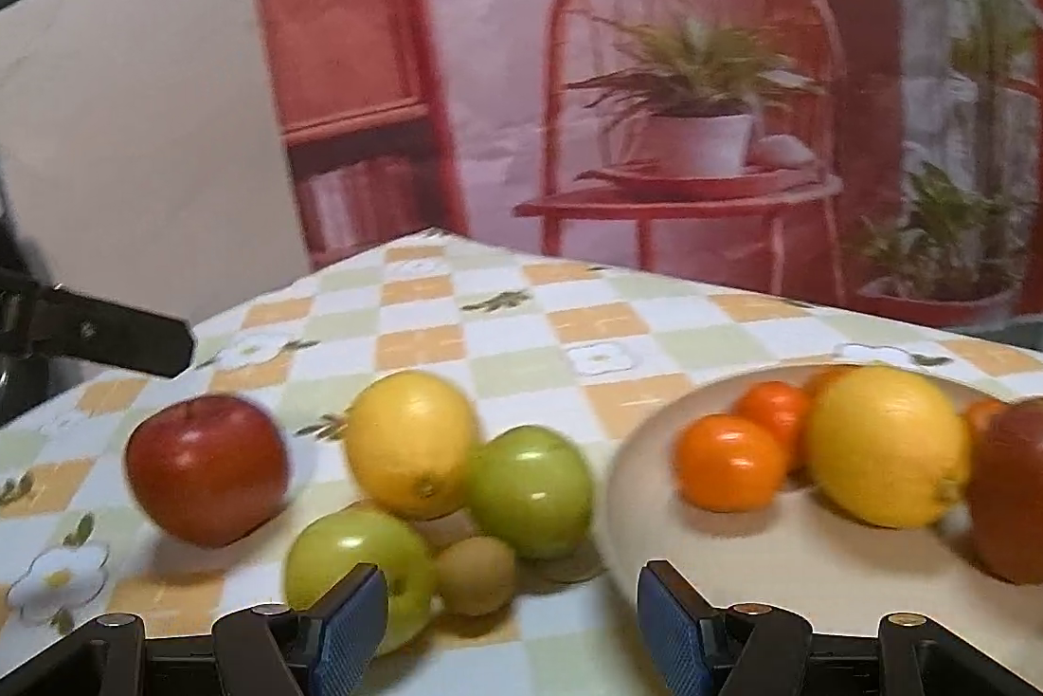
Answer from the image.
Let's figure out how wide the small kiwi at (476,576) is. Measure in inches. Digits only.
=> 1.0
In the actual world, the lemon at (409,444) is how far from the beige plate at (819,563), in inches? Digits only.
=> 5.9
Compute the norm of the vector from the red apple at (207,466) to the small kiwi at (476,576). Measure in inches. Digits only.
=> 4.4
